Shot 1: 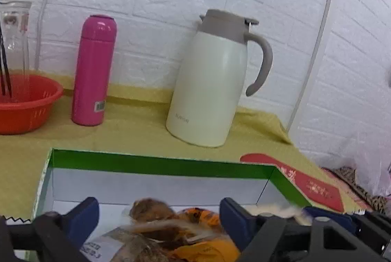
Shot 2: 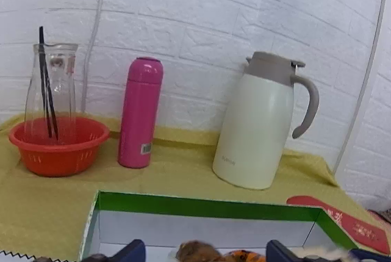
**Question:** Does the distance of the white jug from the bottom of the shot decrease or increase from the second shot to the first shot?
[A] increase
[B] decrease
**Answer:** A

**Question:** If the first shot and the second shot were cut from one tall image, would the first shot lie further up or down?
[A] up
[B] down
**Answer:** B

